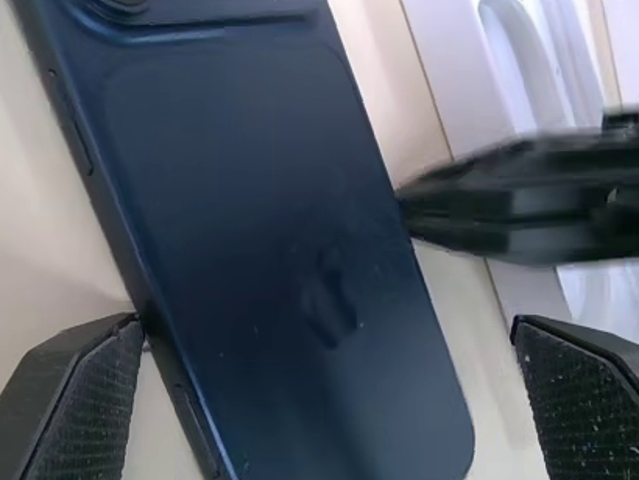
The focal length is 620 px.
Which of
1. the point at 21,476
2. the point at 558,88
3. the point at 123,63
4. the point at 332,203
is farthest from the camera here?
the point at 558,88

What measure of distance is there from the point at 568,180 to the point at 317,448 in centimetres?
8.8

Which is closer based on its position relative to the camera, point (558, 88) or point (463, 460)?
point (463, 460)

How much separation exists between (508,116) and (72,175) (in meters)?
0.140

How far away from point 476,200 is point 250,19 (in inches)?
2.59

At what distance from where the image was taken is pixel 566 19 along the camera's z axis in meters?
0.262

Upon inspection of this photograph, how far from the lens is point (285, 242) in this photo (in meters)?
0.118

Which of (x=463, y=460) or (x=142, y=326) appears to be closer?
(x=142, y=326)

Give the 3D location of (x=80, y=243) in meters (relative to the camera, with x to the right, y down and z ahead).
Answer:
(-0.038, 0.001, 0.096)

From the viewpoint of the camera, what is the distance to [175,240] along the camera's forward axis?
0.098 metres

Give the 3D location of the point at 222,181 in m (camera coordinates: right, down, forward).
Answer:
(-0.017, -0.010, 0.108)

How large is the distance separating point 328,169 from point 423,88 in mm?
79

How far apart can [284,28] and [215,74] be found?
0.083ft

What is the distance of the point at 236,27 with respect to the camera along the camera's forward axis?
117 mm

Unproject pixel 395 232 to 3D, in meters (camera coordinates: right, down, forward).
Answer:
(0.018, -0.001, 0.153)

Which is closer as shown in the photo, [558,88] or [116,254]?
[116,254]

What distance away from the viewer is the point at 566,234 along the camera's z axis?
0.155 meters

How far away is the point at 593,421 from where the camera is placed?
3.14 inches

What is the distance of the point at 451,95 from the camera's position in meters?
0.201

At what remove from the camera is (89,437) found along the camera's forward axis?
7.4 cm

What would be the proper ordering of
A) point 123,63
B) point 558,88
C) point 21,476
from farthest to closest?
point 558,88 → point 123,63 → point 21,476

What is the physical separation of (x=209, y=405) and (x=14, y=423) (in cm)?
3.8

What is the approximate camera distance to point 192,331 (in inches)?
3.83
